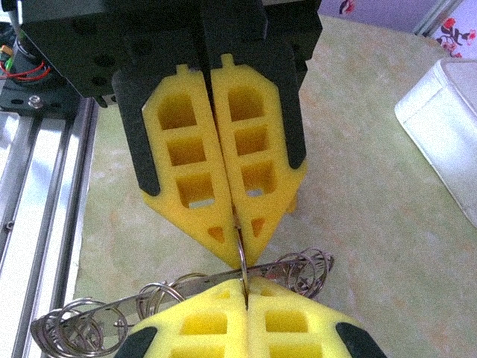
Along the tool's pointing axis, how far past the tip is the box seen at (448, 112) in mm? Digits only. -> 331
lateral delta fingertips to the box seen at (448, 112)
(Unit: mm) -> right by 286
